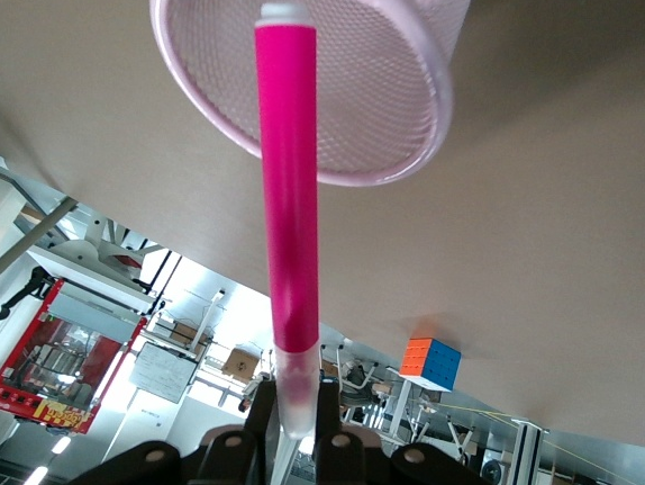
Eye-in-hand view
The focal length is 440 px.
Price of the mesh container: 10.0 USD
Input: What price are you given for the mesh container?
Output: 10.0 USD
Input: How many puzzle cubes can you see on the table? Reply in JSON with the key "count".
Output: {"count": 1}
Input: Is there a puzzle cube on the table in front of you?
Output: Yes, a puzzle cube is on the table.
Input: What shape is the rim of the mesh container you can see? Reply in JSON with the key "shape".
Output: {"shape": "round"}
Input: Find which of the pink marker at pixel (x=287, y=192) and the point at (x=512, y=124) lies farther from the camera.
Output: point at (x=512, y=124)
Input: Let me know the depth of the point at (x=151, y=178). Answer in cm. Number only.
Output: 48.0
